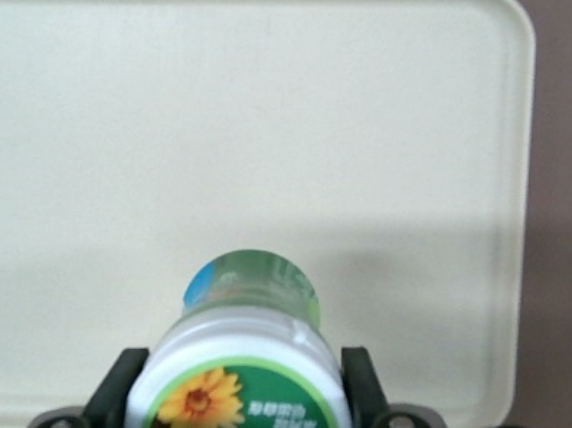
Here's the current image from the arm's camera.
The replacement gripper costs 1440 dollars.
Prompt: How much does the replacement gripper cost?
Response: 1440 dollars

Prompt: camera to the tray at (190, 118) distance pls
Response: 32.4 centimetres

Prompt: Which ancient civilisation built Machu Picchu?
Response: The Inca

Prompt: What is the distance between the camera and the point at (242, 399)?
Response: 12.7 centimetres

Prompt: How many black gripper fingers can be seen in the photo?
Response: There are two black gripper fingers.

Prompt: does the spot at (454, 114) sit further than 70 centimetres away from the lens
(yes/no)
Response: no

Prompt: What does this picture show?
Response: A robot gripper holds a white container with a green, flower-decorated label over a pale tray with rounded corners.

